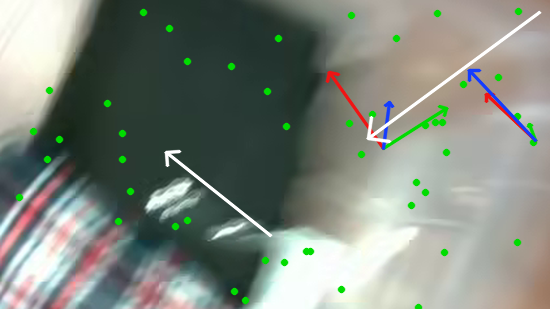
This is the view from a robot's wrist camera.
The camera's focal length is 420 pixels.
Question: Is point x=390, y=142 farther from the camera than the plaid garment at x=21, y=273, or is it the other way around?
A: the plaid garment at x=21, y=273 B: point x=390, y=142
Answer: B: point x=390, y=142

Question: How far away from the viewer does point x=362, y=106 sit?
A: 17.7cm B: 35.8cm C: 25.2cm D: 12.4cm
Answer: B: 35.8cm

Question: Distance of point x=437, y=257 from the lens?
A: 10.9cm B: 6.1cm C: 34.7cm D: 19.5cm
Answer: C: 34.7cm

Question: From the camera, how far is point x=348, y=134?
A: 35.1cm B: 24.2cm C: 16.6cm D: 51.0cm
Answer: A: 35.1cm

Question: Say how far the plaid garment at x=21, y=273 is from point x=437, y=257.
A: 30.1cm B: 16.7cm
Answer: A: 30.1cm

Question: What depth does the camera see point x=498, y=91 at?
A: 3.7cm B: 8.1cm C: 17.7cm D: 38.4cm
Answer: D: 38.4cm

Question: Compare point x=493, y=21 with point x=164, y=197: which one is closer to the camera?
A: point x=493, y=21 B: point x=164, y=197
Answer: B: point x=164, y=197

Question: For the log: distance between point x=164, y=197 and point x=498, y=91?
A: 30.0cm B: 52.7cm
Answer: A: 30.0cm

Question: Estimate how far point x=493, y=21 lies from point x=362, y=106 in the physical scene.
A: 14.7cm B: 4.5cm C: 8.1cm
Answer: A: 14.7cm

